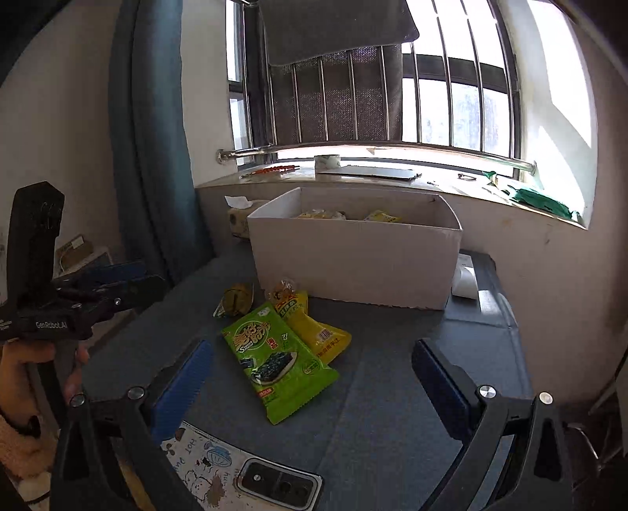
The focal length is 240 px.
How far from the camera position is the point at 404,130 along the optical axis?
76.3cm

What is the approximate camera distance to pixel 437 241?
25.4 centimetres

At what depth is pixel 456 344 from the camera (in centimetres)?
24.5

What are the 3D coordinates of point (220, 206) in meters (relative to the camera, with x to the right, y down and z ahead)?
(-0.279, -0.206, 0.707)

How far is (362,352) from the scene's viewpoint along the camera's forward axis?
0.845 feet

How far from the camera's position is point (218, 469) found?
0.136m

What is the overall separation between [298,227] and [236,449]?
0.835ft

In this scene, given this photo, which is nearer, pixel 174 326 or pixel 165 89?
pixel 174 326

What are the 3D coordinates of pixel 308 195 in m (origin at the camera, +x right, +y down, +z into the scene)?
(-0.002, -0.158, 0.481)

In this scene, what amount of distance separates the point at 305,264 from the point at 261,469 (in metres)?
0.251

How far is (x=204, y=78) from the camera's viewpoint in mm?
633

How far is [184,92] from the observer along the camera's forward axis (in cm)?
57.9

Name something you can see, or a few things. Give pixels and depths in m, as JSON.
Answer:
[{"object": "yellow snack packet", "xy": [318, 334], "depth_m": 0.254}, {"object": "white cardboard box", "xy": [353, 260], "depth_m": 0.300}, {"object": "green seaweed packet", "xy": [279, 362], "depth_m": 0.232}]

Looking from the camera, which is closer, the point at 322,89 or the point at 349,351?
the point at 349,351

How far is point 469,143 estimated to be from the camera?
2.149 ft

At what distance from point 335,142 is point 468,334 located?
34.63 inches

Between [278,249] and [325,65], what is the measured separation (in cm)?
89.9

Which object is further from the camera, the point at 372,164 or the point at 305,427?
the point at 372,164
